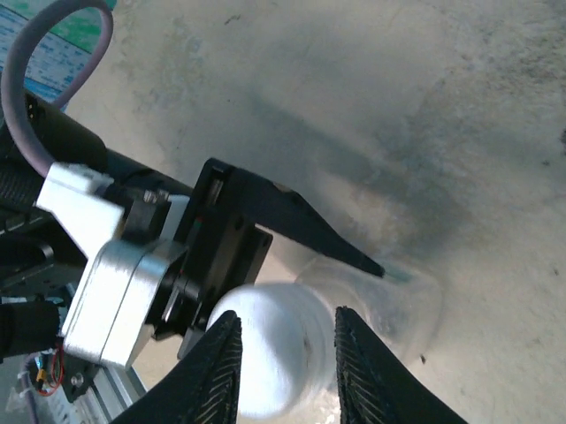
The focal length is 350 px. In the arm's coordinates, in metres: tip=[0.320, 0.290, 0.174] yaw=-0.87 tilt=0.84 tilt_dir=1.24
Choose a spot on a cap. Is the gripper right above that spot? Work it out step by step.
Cap: pixel (274, 352)
Spot straight below the gripper: (303, 324)
Error right in the picture ≈ -0.004 m
Error up in the picture ≈ -0.006 m
Picture right, in the arm's axes = (cos(yaw), sin(yaw)) = (cos(-0.87), sin(-0.87)) = (0.645, -0.764)
Picture up, in the arm's axes = (-sin(yaw), cos(yaw)) = (0.764, 0.645)
Move = error right * picture right + error up * picture up = -0.004 * (0.645, -0.764) + (-0.006) * (0.764, 0.645) = (-0.007, -0.001) m
New position = tip + move = (0.320, 0.290) + (-0.007, -0.001) = (0.313, 0.289) m
Distance to move = sqrt((-0.007)^2 + (-0.001)^2) = 0.007 m
Lined up (within 0.02 m)? 0.007 < 0.02, so yes
